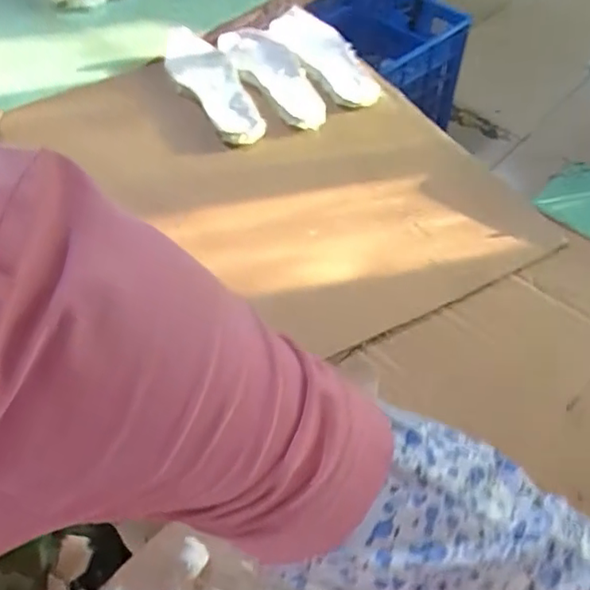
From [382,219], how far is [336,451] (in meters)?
0.540

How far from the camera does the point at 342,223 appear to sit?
713 mm

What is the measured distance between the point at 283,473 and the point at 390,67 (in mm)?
1714

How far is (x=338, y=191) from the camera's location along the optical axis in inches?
28.52

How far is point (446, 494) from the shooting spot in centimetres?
21.2

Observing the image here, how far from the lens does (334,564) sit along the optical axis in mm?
208

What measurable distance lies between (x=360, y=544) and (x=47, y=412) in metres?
0.115

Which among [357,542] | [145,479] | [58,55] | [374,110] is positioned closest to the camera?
[145,479]

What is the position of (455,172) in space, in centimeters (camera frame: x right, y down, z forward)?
(20.7, -15.9, 75.0)

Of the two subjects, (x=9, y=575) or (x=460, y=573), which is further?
(x=9, y=575)

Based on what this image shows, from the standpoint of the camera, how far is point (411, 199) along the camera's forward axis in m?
0.713

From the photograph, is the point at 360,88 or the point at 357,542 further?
the point at 360,88

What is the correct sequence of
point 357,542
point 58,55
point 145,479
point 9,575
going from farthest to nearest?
1. point 58,55
2. point 9,575
3. point 357,542
4. point 145,479

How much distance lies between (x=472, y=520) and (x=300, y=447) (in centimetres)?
7.6

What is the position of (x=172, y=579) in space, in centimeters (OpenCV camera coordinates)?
(-9.8, 22.6, 46.1)

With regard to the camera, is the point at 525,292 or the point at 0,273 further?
the point at 525,292

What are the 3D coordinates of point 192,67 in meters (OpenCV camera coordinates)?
(-0.155, -0.345, 0.879)

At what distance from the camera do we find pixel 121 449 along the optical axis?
0.170 metres

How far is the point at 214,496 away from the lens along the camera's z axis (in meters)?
0.193

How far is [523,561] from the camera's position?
0.214 m

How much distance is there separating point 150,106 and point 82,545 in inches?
27.46

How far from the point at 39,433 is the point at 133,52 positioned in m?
0.928

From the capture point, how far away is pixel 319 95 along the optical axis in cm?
84.5
